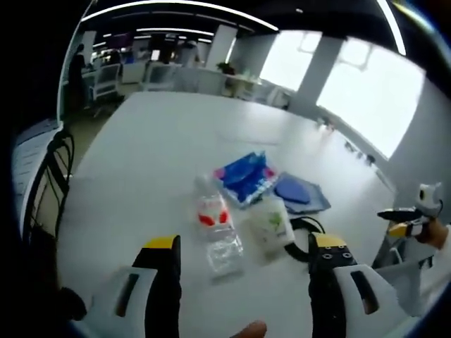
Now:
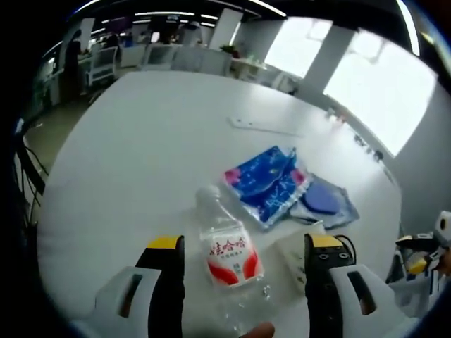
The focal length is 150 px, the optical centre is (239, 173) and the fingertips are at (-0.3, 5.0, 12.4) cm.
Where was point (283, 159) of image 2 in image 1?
[256, 160]
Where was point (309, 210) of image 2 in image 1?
[279, 197]
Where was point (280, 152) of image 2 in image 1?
[255, 155]
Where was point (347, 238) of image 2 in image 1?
[316, 221]
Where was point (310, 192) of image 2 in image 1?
[281, 185]
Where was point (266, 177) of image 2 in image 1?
[242, 172]
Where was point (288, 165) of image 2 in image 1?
[258, 163]
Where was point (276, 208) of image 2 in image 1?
[250, 193]
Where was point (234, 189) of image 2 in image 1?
[219, 180]
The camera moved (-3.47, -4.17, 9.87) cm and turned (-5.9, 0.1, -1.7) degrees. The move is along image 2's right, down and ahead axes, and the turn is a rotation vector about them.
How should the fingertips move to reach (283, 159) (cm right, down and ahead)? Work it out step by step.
In image 1: (256, 160)
Lens distortion: too large to triangulate
Estimated depth: about 24.5 cm
Right of the camera: about 7.4 cm
Down from the camera: about -2.3 cm
From the fingertips = (right, down, depth) - fingertips = (7.4, -2.3, 24.5) - (-0.3, 5.0, 12.4) = (7.7, -7.3, 12.1) cm
Would closing now pinch that exact spot? no
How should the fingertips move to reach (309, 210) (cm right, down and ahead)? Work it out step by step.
In image 1: (279, 197)
Lens distortion: too large to triangulate
Estimated depth: about 25.4 cm
Right of the camera: about 13.0 cm
Down from the camera: about 7.0 cm
From the fingertips = (right, down, depth) - fingertips = (13.0, 7.0, 25.4) - (-0.3, 5.0, 12.4) = (13.3, 2.0, 13.0) cm
Would closing now pinch that exact spot? no
